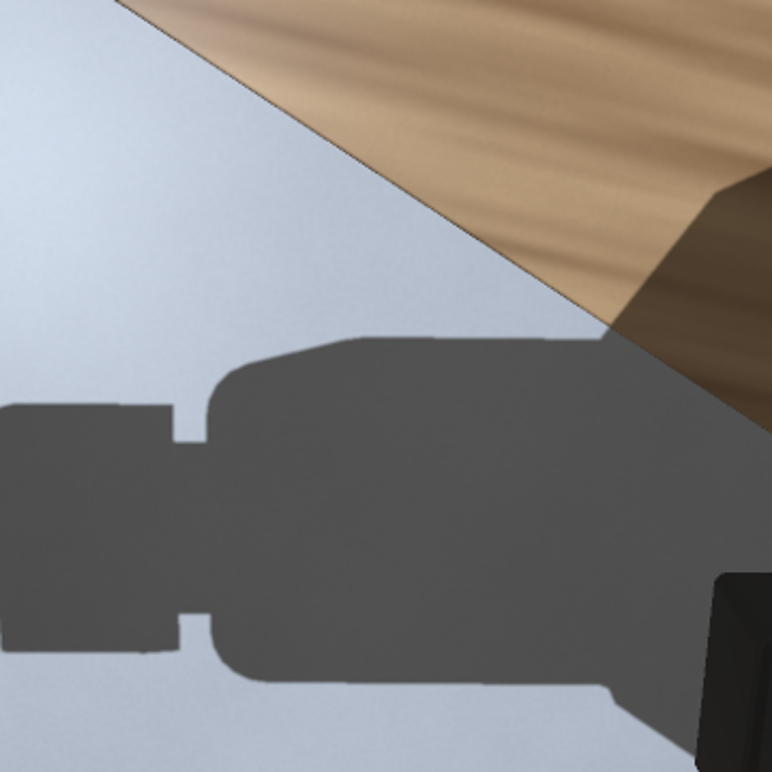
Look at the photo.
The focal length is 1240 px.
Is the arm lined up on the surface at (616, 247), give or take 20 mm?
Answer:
nope
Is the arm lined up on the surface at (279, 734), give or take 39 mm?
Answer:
yep
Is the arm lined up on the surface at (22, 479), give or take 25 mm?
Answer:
nope
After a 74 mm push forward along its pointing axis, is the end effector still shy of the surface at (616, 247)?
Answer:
nope
